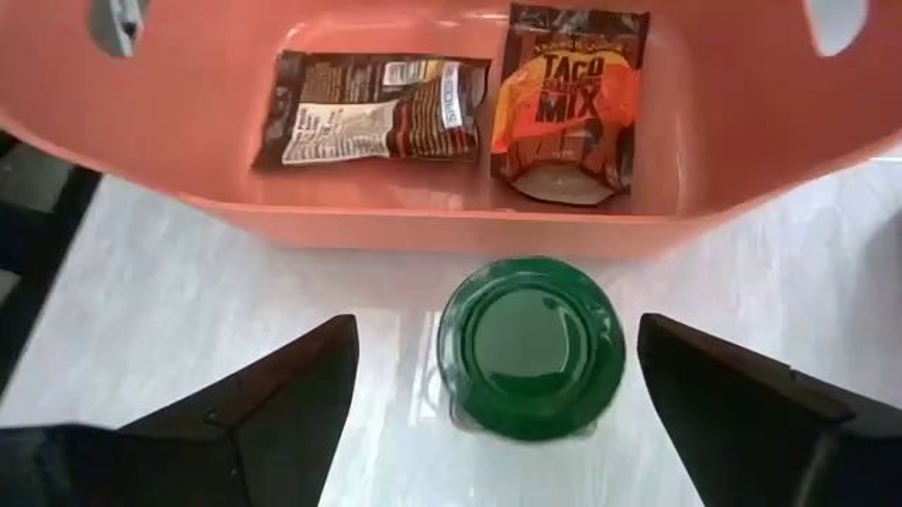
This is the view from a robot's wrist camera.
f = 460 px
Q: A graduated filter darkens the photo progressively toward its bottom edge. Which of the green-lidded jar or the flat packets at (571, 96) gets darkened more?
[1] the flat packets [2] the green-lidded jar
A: [2]
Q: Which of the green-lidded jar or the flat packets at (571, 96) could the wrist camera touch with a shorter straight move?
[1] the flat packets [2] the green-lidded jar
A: [2]
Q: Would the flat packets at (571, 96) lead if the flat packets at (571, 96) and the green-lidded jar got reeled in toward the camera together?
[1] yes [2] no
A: [2]
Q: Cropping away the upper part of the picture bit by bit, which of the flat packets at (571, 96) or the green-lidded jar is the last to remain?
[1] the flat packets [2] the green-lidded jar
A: [2]
